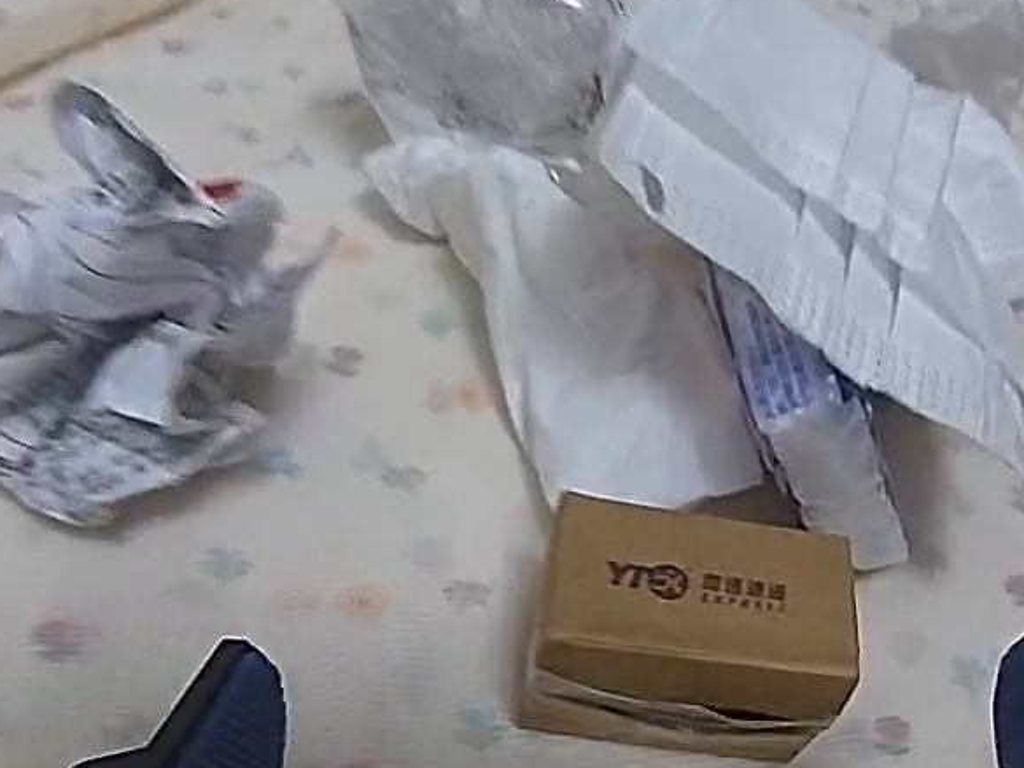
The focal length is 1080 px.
(1) Locate the small brown cardboard box and estimate the distance from the camera (centimetres).
Solution: x=690, y=621, 14.9 centimetres
(2) Locate a crumpled printed paper with one point.
Solution: x=102, y=314
